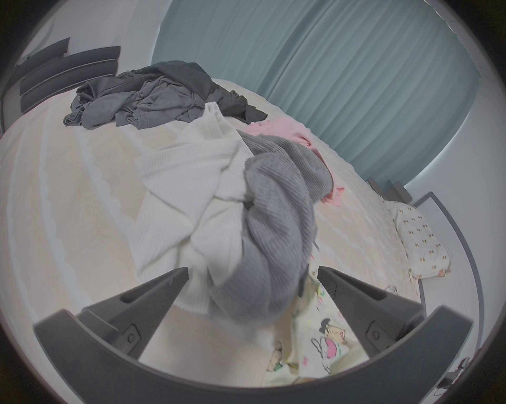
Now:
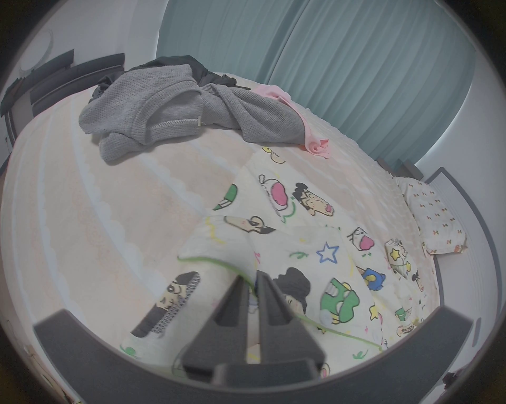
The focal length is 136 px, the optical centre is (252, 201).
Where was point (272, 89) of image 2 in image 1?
[297, 128]
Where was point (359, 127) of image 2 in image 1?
[355, 148]
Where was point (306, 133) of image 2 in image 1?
[331, 190]
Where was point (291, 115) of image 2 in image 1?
[323, 175]
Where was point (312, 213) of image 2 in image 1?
hidden
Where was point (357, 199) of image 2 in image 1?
[365, 254]
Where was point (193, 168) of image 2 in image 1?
hidden
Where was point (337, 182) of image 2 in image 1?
[351, 240]
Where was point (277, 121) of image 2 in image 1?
[309, 184]
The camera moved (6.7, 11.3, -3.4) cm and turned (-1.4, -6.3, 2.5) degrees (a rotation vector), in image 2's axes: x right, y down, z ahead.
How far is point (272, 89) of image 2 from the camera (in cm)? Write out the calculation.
Match in image 1: (297, 128)
Lens distortion: too large to triangulate
Depth: about 28.3 cm
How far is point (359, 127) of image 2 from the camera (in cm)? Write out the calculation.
Match in image 1: (355, 148)
Lens distortion: too large to triangulate
Depth: about 92.6 cm
